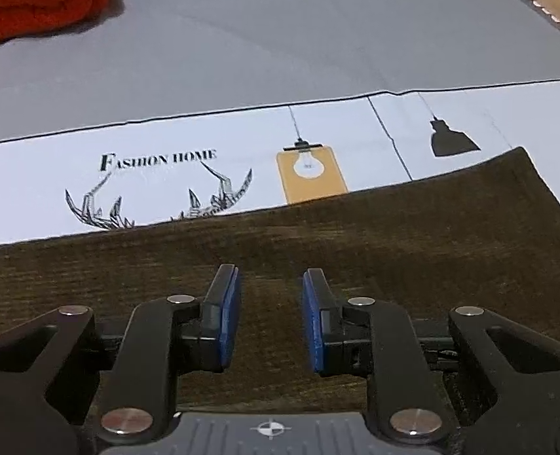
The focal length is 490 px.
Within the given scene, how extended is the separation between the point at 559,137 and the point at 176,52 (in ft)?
1.689

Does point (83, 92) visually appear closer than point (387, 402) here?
No

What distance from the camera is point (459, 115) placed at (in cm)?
53.6

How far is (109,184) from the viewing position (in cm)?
46.7

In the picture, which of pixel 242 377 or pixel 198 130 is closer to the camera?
pixel 242 377

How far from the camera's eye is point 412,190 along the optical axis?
449mm

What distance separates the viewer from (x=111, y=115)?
0.544 metres

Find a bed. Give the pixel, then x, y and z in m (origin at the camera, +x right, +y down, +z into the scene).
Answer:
(310, 26), at (0.046, -0.297, 0.688)

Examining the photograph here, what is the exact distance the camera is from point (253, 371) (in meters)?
0.333

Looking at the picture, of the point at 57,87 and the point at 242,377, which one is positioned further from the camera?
the point at 57,87

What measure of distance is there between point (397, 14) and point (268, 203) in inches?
18.33

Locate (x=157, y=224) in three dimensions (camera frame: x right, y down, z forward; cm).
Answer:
(-10.5, -0.1, 41.4)

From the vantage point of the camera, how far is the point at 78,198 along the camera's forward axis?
17.87 inches

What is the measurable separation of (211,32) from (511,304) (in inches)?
21.92

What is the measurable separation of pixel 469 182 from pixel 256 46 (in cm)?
35.9

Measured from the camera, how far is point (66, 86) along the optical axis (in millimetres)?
593

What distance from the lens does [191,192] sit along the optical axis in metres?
0.458

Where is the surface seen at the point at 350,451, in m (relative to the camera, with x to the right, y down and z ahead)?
(0.009, 0.028, 0.057)
